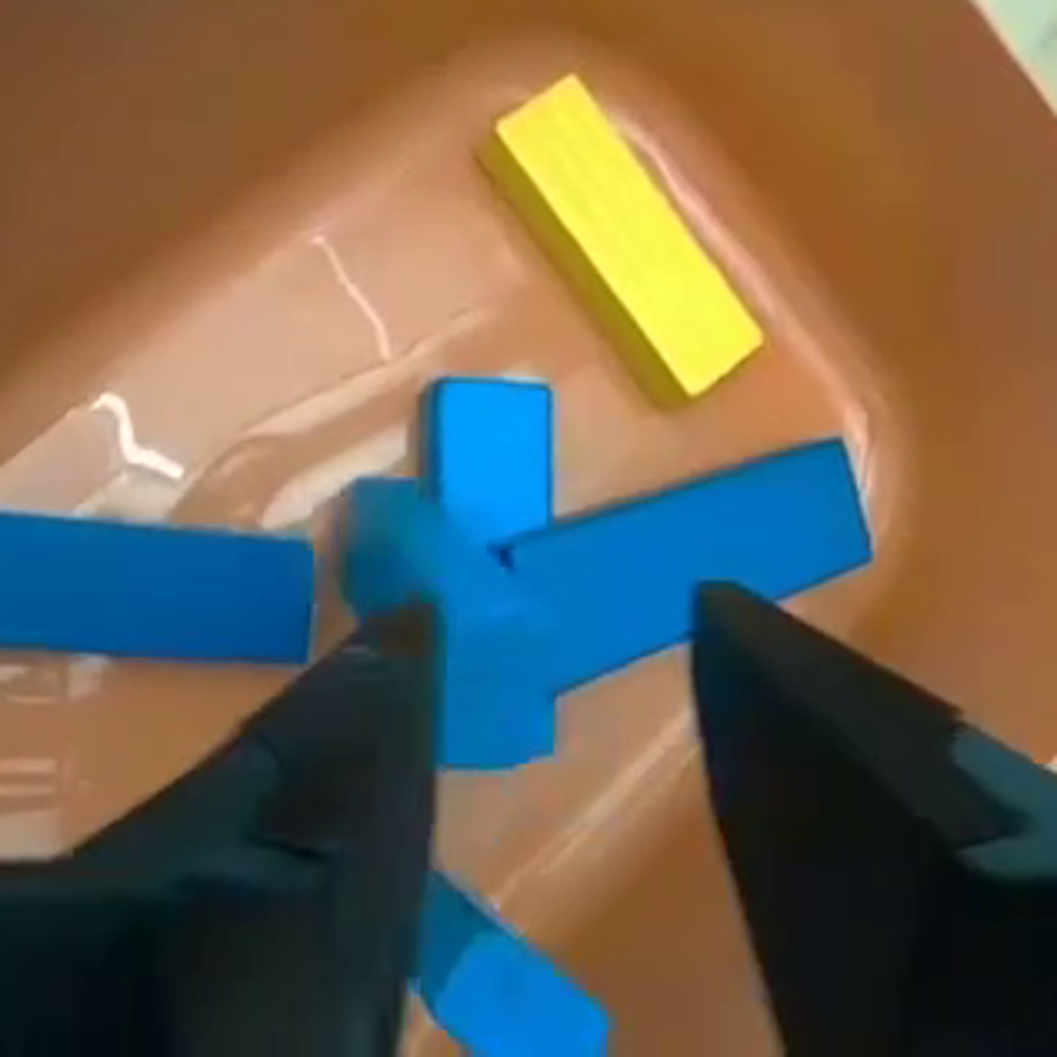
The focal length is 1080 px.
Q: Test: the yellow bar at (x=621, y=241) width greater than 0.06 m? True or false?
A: false
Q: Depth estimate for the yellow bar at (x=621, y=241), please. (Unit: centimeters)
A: It's 23.2 cm away.
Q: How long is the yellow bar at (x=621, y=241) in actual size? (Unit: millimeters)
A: Maybe 73 mm.
